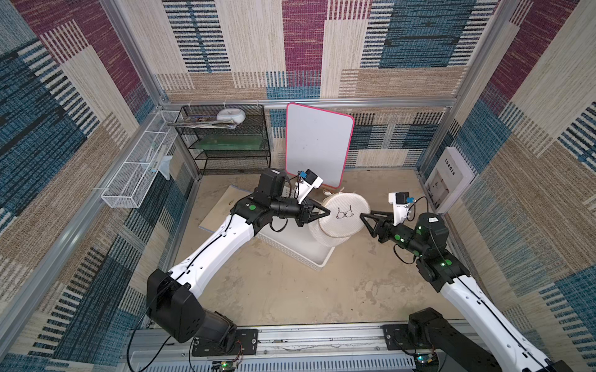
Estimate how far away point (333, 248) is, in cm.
86.8
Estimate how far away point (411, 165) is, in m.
1.27
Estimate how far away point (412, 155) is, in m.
1.21
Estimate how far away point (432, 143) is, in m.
1.11
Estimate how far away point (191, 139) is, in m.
1.10
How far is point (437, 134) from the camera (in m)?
1.08
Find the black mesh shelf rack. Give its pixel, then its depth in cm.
(222, 142), 101.4 cm
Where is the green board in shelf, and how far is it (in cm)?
(205, 142), 100.5 cm
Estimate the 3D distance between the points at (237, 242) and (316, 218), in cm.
25.0
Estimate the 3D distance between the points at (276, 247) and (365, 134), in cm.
66.7
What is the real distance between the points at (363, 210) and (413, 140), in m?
0.64
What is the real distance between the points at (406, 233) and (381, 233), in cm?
6.5
